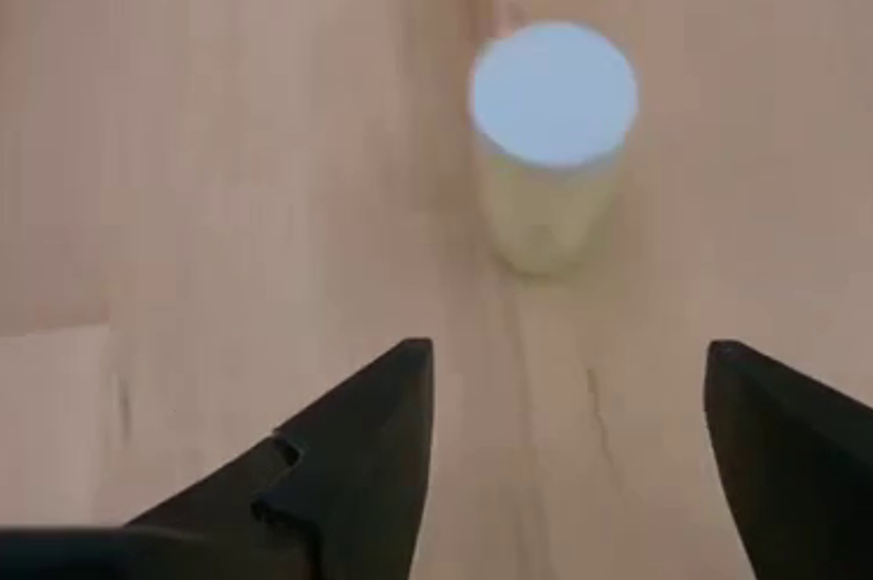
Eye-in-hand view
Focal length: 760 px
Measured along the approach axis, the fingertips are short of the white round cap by 3 centimeters.
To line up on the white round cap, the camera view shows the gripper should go up.
